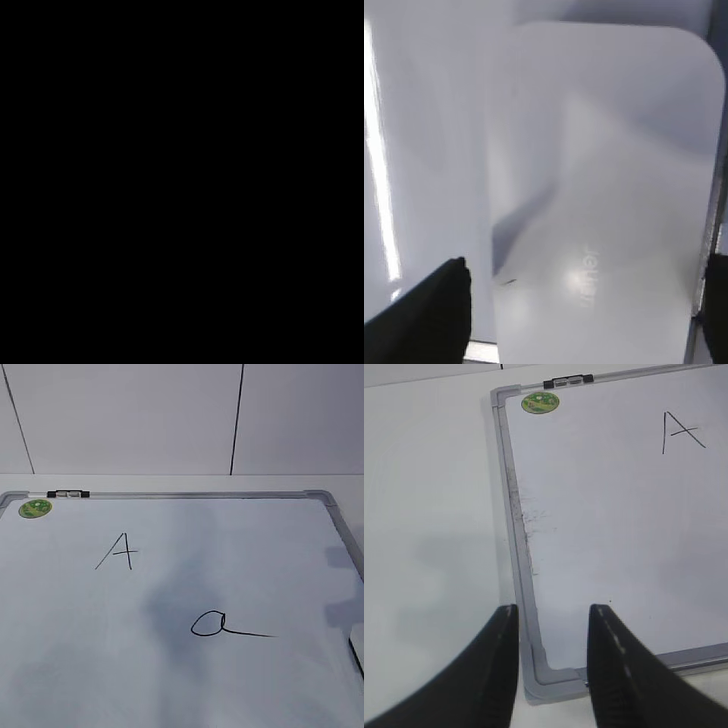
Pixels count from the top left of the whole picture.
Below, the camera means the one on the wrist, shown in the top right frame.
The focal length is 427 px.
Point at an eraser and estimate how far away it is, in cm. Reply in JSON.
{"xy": [605, 218], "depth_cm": 11.9}
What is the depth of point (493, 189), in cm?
12.1
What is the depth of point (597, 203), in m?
0.118
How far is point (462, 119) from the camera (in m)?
0.151
